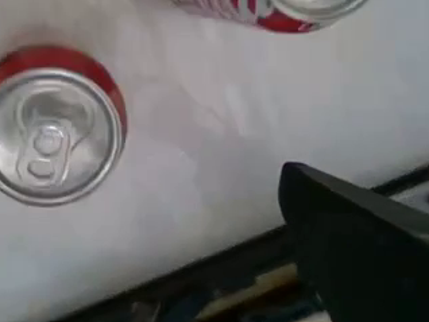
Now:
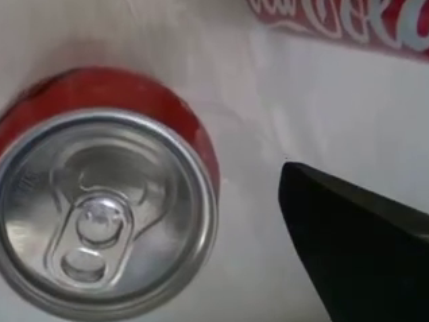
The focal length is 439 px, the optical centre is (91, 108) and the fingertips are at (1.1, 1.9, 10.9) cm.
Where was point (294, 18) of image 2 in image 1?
[192, 2]
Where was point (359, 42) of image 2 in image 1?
[228, 18]
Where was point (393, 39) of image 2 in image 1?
[239, 15]
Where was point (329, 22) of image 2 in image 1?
[210, 5]
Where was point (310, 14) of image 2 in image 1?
out of view
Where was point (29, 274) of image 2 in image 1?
[6, 179]
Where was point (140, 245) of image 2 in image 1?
[76, 154]
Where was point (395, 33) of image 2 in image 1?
[239, 11]
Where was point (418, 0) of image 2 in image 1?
out of view
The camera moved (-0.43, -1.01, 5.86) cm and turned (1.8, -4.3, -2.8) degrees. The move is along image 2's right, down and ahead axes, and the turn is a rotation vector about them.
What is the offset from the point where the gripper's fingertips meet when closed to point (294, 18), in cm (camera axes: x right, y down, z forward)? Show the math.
In image 1: (192, 2)
Lens distortion: small
Corrected for the turn = (192, 2) rotated by (-1.8, 4.3, 2.8) degrees = (231, 20)
Disparity in x = 231 − 294 = -63 px
Pixels from centre = 231 − 91 = 140 px
Depth = (focal length × move right − pixels from centre × move ahead) / disparity = (439 × (-0.43) − 140 × 5.86) / (-63) = (-188.77 − 820.4) / (-63) = -1009.17 / (-63) = 16.0 cm
Right of the camera = (x − centre x) × depth / focal length = (294 − 91) × 16.0 / 439 = 7.4 cm
Down from the camera = (y − centre y) × depth / focal length = (18 − 108) × 16.0 / 439 = -3.3 cm
From the fingertips = (right, down, depth) − fingertips = (7.4, -3.3, 16.0) − (1.1, 1.9, 10.9) = (6.3, -5.2, 5.1) cm
Between the fingers? no
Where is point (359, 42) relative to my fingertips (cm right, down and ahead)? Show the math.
In image 1: (228, 18)
Lens distortion: small
Corrected for the turn = (228, 18) rotated by (-1.8, 4.3, 2.8) degrees = (268, 38)
Disparity in x = 268 − 359 = -91 px
Pixels from centre = 268 − 91 = 177 px
Depth = (focal length × move right − pixels from centre × move ahead) / disparity = (439 × (-0.43) − 177 × 5.86) / (-91) = (-188.77 − 1037.22) / (-91) = -1225.99 / (-91) = 13.5 cm
Right of the camera = (x − centre x) × depth / focal length = (359 − 91) × 13.5 / 439 = 8.2 cm
Down from the camera = (y − centre y) × depth / focal length = (42 − 108) × 13.5 / 439 = -2.0 cm
From the fingertips = (right, down, depth) − fingertips = (8.2, -2.0, 13.5) − (1.1, 1.9, 10.9) = (7.1, -3.9, 2.6) cm
Between the fingers? no
